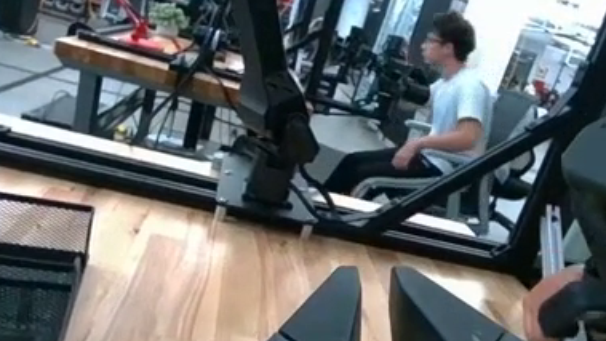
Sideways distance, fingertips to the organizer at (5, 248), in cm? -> left: 27
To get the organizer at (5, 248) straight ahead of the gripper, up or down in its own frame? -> down
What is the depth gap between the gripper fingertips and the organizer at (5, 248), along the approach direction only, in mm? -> 274
